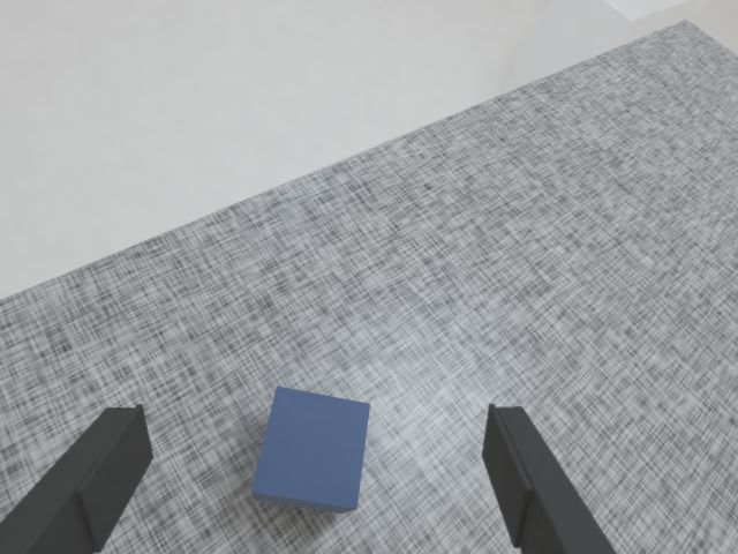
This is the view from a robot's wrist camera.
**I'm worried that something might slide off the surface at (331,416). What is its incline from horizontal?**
0 deg

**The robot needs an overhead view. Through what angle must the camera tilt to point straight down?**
32 deg

